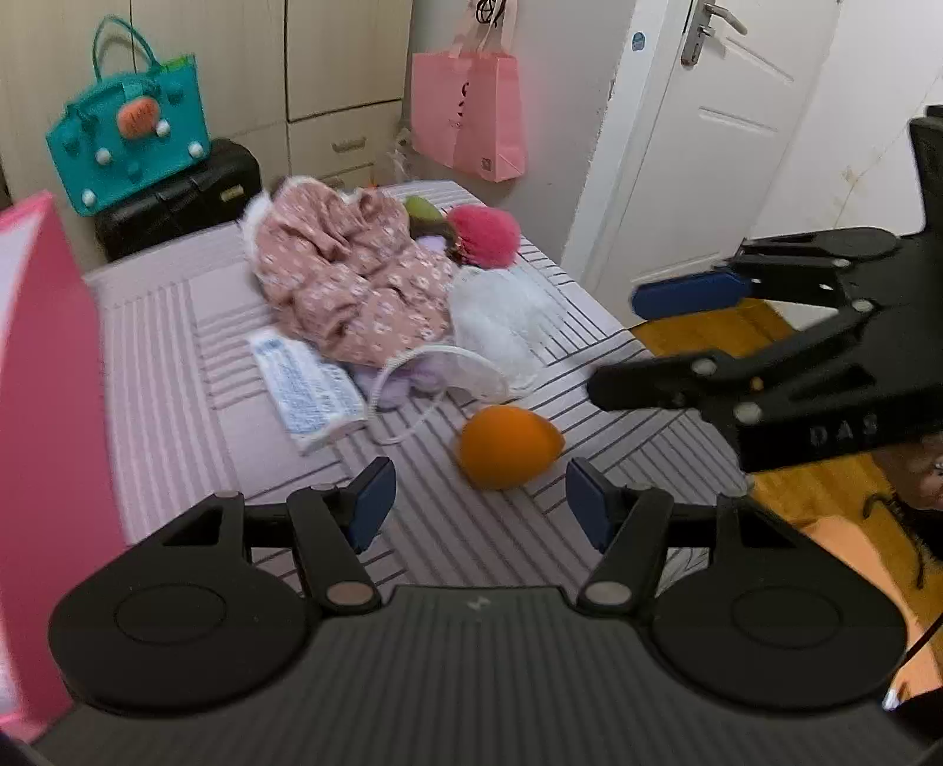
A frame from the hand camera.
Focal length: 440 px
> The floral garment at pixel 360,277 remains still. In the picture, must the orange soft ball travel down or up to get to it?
Up
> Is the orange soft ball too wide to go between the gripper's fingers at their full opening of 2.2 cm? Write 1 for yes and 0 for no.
1
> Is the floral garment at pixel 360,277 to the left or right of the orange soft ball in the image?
Left
